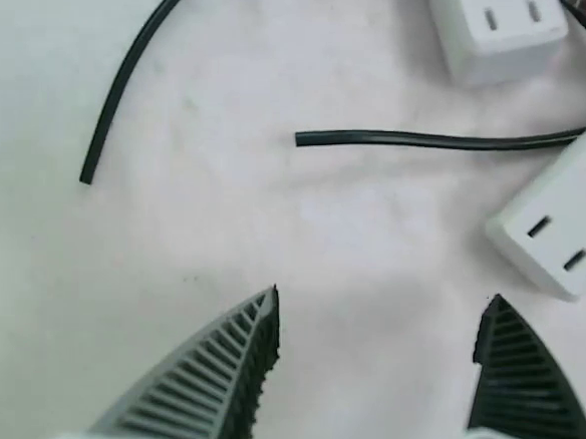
Of the spot at pixel x=530, y=235 and the spot at pixel x=1, y=431, the one farther from the camera is the spot at pixel x=1, y=431.
Comparing the spot at pixel x=223, y=371 and the spot at pixel x=273, y=129, the smaller distance from the camera belongs to the spot at pixel x=223, y=371.
In this image, the depth of the spot at pixel x=351, y=393 is roughly thirteen centimetres.
The range from the camera to the spot at pixel x=231, y=80 is sixteen centimetres.
The distance from the camera to the spot at pixel x=565, y=93 is fourteen centimetres.
The Euclidean distance from the spot at pixel x=223, y=371 to the spot at pixel x=565, y=93 measures thirteen centimetres.
